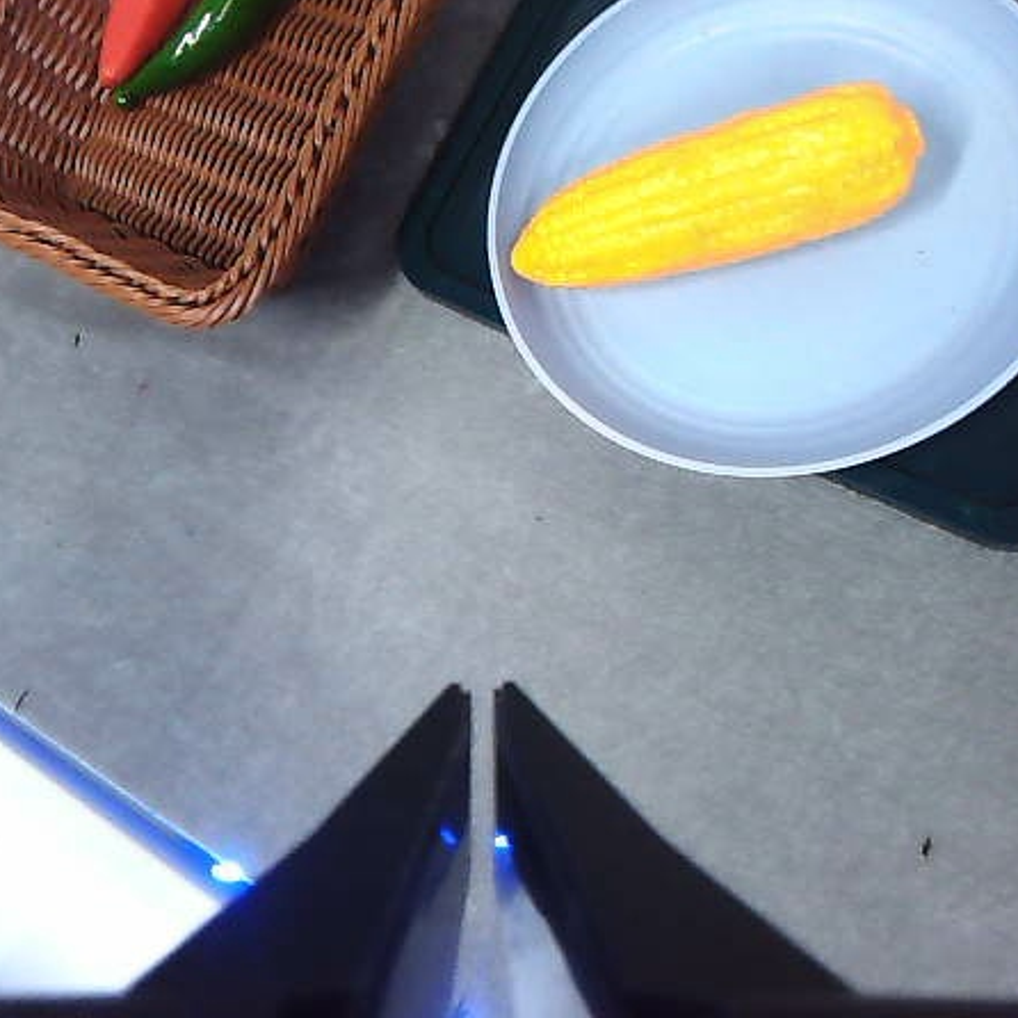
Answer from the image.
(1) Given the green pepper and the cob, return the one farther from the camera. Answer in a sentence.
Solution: That's the green pepper.
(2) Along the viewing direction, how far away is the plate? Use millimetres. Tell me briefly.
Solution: 356 mm, roughly.
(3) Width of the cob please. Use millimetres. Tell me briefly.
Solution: 44 mm wide.
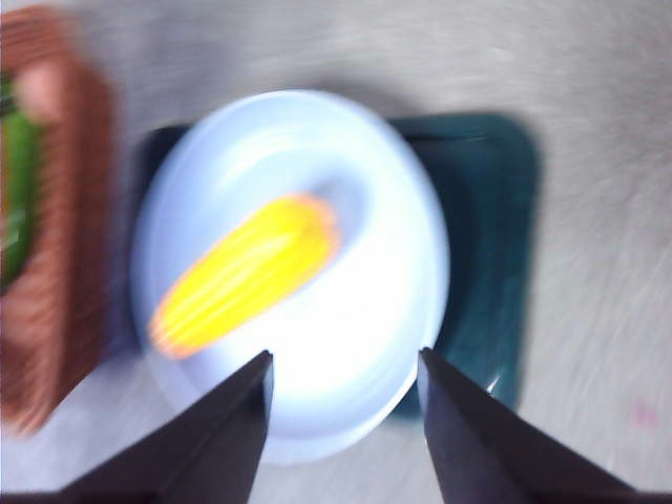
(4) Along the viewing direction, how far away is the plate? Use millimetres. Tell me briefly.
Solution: 244 mm, roughly.
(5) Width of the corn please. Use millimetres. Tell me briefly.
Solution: 44 mm wide.
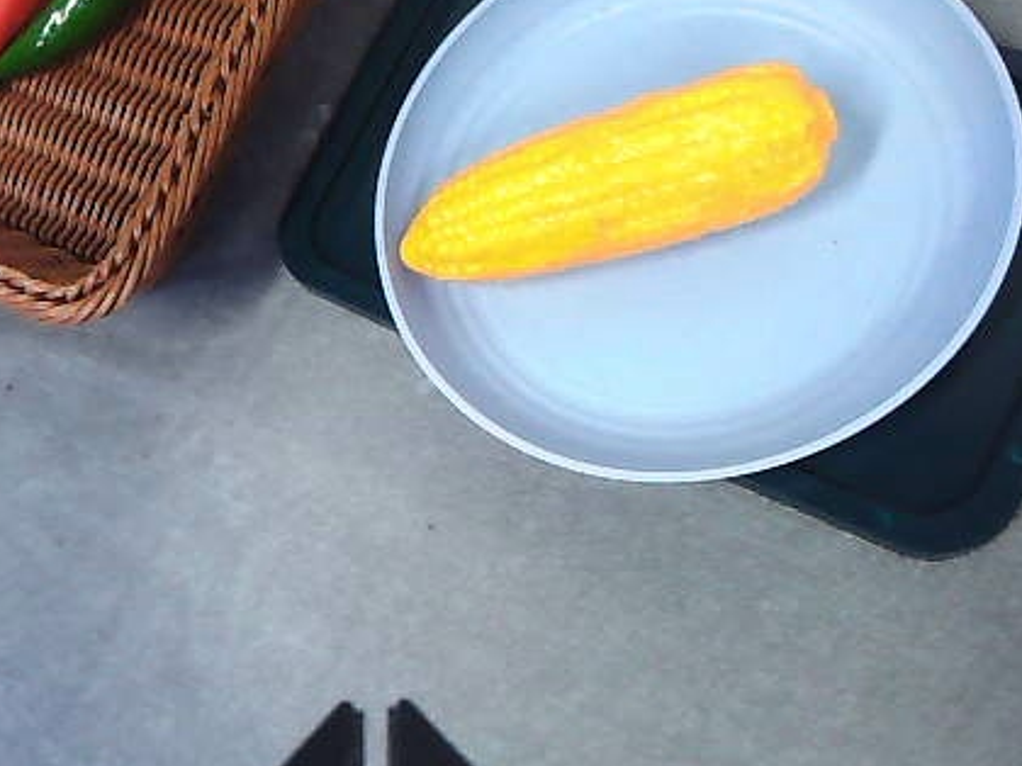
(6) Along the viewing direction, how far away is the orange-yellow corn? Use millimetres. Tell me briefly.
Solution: 335 mm, roughly.
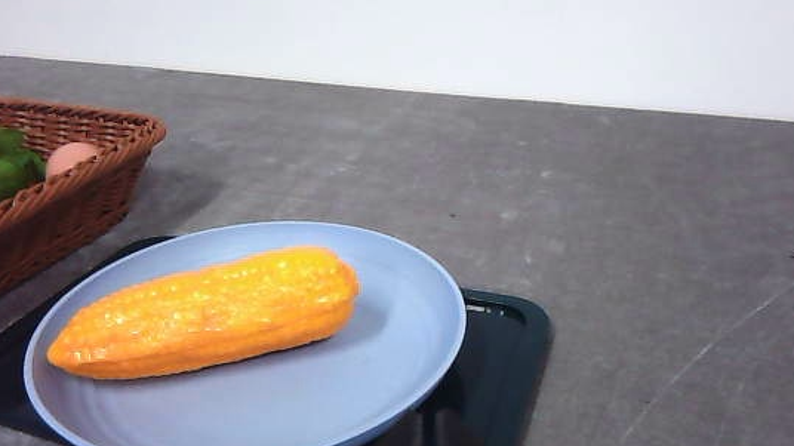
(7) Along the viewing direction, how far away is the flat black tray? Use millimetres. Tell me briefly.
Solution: 343 mm, roughly.
